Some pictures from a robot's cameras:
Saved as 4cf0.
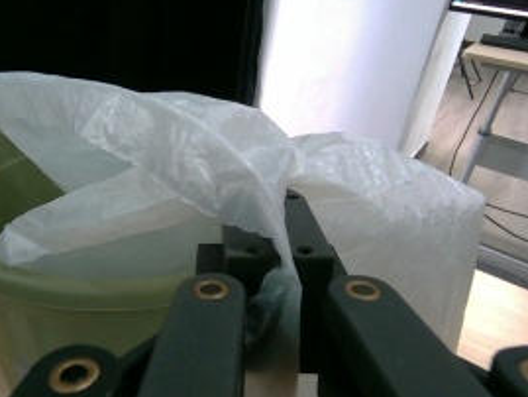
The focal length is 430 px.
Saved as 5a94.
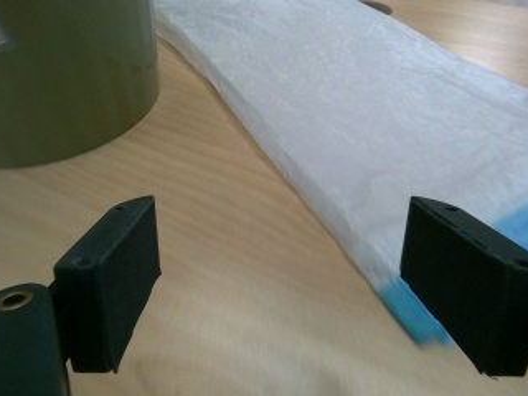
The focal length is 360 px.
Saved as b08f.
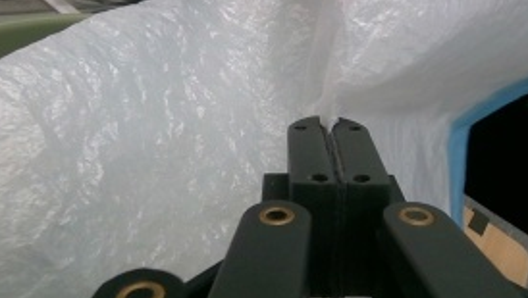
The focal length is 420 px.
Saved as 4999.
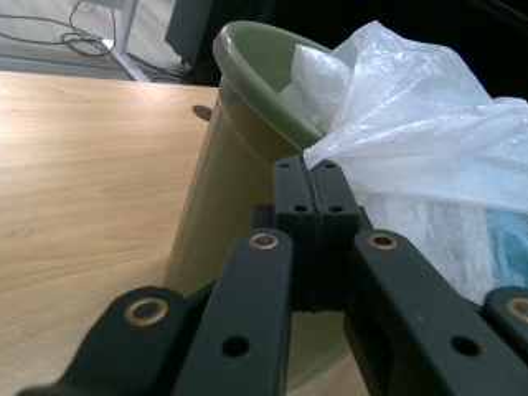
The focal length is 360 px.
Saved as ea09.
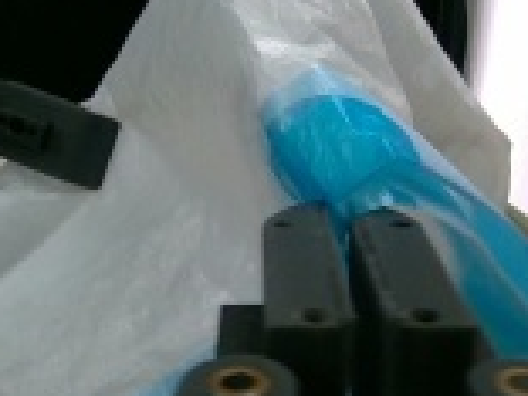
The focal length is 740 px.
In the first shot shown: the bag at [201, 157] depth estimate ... 109mm
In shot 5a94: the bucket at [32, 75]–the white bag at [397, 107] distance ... 231mm
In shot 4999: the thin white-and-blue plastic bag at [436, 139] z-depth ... 128mm
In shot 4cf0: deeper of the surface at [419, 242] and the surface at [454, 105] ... The surface at [454, 105]
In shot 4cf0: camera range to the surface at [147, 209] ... 148mm
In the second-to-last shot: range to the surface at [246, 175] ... 170mm
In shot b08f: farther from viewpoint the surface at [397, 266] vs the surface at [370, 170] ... The surface at [370, 170]
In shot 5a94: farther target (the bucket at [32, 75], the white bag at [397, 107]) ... The white bag
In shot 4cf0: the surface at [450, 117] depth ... 3160mm
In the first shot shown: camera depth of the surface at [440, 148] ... 2580mm
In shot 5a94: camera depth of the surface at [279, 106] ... 261mm
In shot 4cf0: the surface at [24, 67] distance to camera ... 1236mm
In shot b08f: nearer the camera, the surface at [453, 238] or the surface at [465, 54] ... The surface at [453, 238]
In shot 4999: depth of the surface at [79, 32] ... 1971mm
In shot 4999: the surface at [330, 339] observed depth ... 208mm
